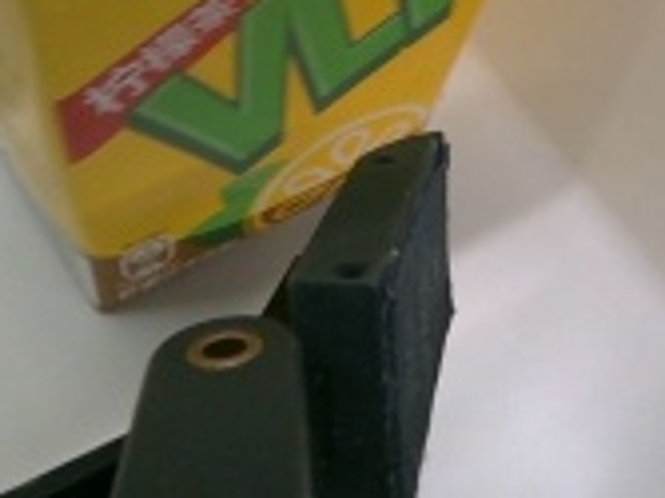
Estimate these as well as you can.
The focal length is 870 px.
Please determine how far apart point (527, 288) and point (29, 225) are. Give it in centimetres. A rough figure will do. 9
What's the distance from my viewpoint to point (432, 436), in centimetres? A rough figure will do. 16
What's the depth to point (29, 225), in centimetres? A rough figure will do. 17
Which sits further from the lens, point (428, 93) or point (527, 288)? point (527, 288)
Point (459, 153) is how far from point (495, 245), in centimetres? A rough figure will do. 2
